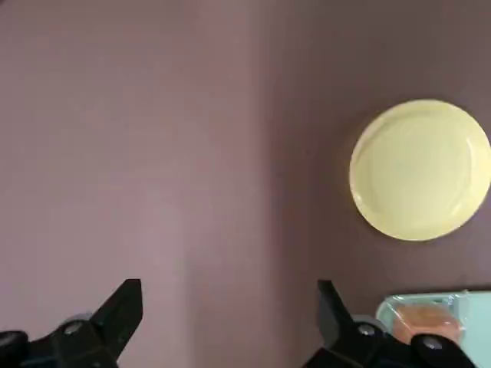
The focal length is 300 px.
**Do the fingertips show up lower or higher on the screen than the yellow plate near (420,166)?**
lower

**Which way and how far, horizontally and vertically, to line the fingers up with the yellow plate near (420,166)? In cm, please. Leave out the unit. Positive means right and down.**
(24.1, -4.8)

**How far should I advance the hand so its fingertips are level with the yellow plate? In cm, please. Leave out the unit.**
26.1

